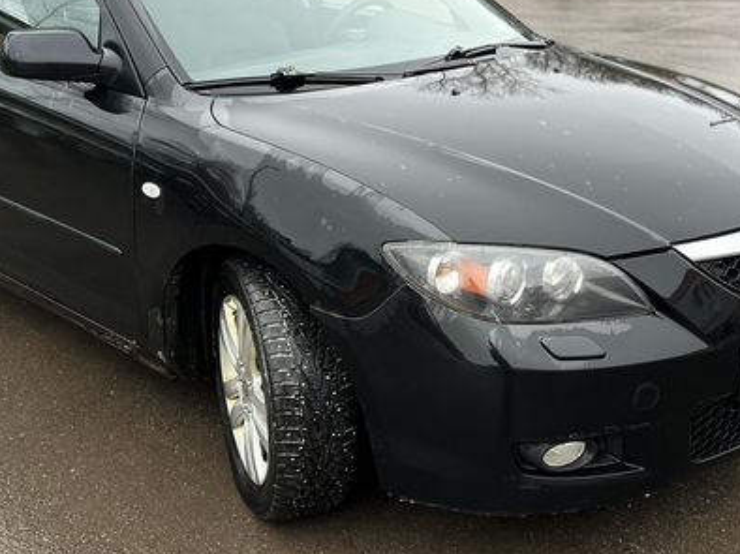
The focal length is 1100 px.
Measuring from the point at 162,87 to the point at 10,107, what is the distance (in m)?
0.77

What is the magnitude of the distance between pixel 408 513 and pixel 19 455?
4.16 feet

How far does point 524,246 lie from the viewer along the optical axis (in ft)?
8.42

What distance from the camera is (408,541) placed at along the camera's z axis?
3017 mm

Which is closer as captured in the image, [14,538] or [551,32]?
[14,538]

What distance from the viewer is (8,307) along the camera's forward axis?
4686 mm

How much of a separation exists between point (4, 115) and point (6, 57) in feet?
1.85

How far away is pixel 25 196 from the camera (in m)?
3.75

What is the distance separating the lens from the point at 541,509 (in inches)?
105

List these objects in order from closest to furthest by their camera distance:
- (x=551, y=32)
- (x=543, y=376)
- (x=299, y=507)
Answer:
1. (x=543, y=376)
2. (x=299, y=507)
3. (x=551, y=32)

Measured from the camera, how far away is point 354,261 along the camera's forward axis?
2.66 metres

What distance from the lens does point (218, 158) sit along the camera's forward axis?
2.99 meters

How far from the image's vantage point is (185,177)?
3.07 meters

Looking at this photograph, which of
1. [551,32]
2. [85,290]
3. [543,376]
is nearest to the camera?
[543,376]

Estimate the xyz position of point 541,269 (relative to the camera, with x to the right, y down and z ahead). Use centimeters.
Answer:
(40, -2, 255)

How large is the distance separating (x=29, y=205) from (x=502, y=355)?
6.41 ft

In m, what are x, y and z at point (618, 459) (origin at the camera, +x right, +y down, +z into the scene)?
(0.59, 0.43, 2.65)

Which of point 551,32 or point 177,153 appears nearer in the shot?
point 177,153

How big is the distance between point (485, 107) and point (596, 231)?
0.71m

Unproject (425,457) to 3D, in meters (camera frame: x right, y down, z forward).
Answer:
(0.13, 0.43, 2.68)

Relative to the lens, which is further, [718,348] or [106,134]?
[106,134]

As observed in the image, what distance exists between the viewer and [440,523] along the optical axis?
3.09m

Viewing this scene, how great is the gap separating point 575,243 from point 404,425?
60cm
